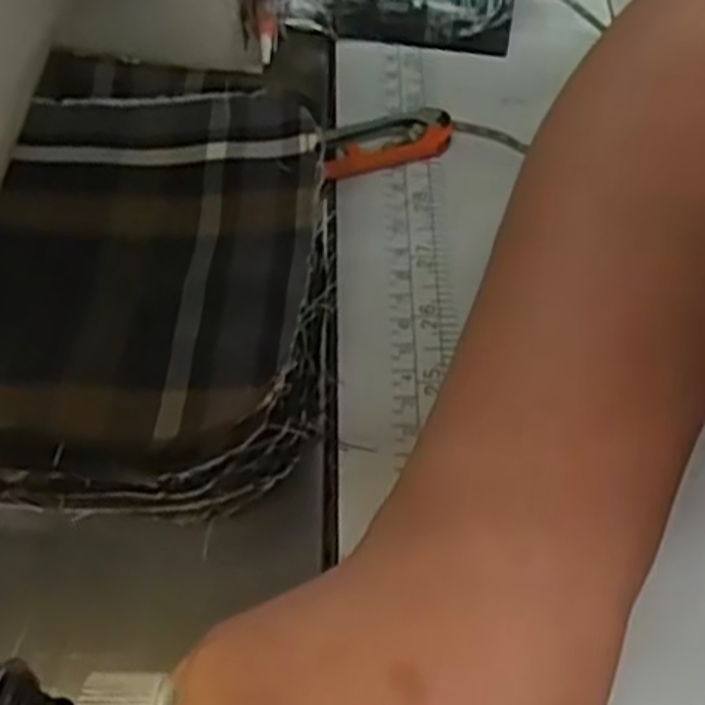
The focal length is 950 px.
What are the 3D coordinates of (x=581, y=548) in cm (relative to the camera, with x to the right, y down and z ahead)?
(5.0, 4.3, 20.7)

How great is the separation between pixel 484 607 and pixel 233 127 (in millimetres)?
160

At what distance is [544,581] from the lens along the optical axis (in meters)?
0.202

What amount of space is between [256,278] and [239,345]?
24 millimetres

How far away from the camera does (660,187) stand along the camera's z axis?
0.253m

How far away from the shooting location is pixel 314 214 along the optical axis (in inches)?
10.61

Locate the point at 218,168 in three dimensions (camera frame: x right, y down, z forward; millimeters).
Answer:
(-39, -54, 282)

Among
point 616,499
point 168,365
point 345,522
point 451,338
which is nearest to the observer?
point 616,499

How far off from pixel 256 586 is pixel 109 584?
41 millimetres

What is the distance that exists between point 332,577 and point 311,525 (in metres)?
0.068

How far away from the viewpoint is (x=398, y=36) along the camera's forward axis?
0.378m

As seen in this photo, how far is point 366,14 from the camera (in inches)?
14.61

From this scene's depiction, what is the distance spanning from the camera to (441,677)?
0.192 meters

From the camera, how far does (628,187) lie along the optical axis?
25.7 cm

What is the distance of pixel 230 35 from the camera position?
13.22 inches

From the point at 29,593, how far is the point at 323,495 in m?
0.086

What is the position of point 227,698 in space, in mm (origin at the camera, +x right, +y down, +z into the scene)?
(-25, 69, 190)

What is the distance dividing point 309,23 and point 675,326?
206mm

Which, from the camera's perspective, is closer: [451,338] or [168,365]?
[168,365]

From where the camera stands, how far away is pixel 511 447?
214mm

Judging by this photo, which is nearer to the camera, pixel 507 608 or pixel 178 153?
pixel 507 608

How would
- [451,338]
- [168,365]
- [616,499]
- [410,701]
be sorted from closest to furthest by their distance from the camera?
[410,701], [616,499], [168,365], [451,338]

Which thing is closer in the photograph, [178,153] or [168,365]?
[168,365]
